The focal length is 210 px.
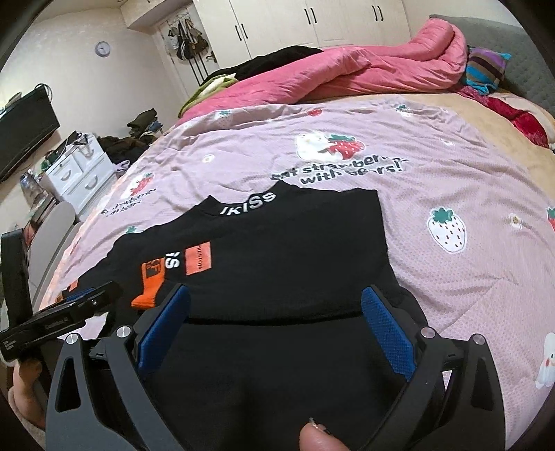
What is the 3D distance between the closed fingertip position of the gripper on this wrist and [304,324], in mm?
84

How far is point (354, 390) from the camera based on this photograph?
0.410ft

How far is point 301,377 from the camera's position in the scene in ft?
0.48

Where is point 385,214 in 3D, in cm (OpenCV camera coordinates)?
(14.6, -1.7, 25.8)

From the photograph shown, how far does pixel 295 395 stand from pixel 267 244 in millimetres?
179

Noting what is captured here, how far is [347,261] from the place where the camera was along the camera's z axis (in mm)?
217

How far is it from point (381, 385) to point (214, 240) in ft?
0.89

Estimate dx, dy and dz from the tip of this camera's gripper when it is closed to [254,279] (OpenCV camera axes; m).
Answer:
(-0.026, 0.022, 0.106)

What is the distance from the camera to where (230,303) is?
21.5 centimetres

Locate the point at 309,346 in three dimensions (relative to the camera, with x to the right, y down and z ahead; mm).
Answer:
(31, 107, 169)

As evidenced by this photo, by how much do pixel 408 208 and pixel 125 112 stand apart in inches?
107.50

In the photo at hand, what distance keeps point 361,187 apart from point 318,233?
115 millimetres

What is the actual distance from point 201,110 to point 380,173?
2.634 feet

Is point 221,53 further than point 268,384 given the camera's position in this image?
Yes

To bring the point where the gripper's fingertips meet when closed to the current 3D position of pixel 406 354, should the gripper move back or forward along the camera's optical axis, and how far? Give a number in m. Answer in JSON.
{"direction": "back", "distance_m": 0.071}

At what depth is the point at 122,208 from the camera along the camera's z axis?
50.1cm

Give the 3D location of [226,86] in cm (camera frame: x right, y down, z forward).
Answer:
(-26.3, -74.7, 92.1)

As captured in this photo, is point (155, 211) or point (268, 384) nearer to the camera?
point (268, 384)

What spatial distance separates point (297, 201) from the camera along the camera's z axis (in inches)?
12.12

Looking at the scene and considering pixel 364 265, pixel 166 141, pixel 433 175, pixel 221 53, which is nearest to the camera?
pixel 364 265

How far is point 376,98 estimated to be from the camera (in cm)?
63.2

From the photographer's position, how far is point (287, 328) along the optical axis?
18.8cm

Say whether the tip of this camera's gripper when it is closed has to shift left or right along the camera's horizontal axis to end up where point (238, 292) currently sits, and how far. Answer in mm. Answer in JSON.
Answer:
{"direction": "left", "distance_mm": 42}

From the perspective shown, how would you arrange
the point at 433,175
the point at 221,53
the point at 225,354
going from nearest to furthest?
the point at 225,354 < the point at 433,175 < the point at 221,53

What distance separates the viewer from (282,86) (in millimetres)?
648

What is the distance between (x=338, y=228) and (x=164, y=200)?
0.38m

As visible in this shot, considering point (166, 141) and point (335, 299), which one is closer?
point (335, 299)
